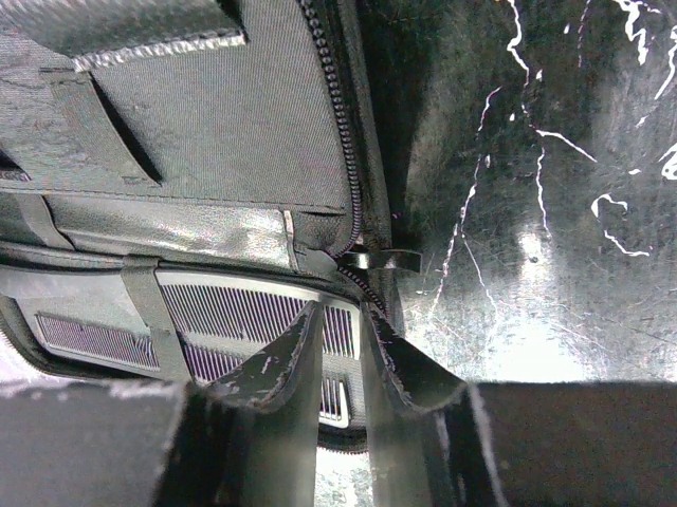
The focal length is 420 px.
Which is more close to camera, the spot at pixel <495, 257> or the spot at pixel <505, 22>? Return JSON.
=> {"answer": "spot at pixel <505, 22>"}
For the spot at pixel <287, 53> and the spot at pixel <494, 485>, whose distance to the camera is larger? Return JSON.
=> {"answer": "spot at pixel <287, 53>"}
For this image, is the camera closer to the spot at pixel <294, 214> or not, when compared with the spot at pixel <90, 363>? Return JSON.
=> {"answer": true}
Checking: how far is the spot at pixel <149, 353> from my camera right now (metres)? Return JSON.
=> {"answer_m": 0.206}
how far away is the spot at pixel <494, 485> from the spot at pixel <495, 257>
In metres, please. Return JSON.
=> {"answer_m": 0.111}
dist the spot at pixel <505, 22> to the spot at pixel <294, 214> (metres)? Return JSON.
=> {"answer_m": 0.079}
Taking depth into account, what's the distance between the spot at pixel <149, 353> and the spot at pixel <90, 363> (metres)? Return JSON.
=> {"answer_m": 0.056}
